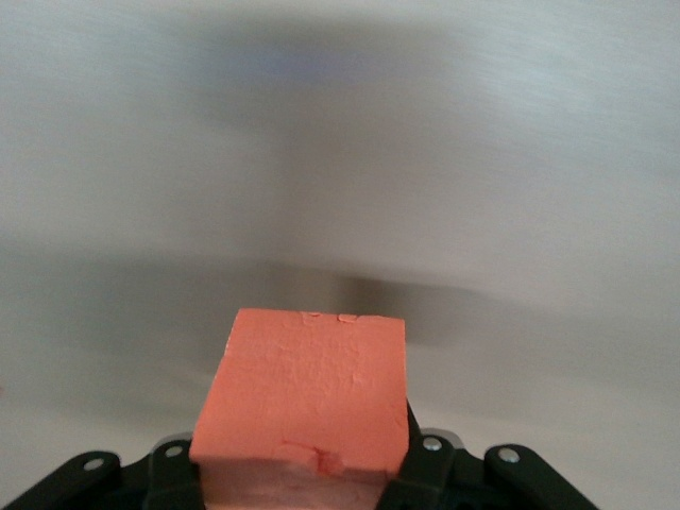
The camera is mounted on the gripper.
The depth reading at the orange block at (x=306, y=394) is 12.2 cm.
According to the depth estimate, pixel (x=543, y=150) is 15.3 cm from the camera.
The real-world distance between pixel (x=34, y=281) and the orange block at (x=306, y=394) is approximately 17.6 cm.
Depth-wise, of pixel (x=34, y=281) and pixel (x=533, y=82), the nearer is pixel (x=533, y=82).
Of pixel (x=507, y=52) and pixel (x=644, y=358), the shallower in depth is pixel (x=507, y=52).
